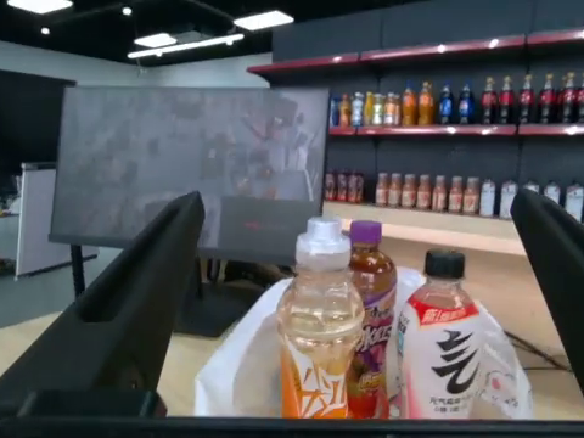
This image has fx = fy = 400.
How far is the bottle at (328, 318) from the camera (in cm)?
29.9
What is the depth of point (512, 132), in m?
1.822
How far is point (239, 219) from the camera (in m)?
0.666
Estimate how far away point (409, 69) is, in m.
2.057
